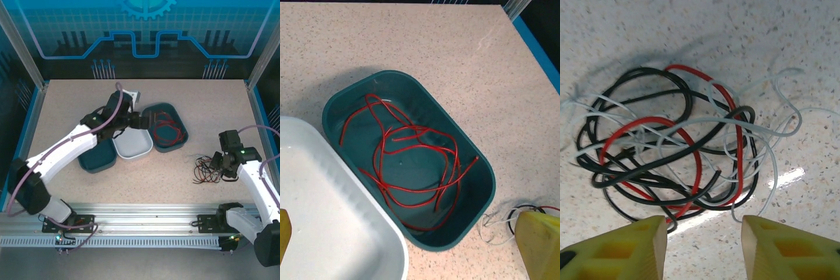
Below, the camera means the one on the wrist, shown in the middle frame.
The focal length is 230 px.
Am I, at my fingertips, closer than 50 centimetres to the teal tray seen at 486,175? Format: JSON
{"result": true}
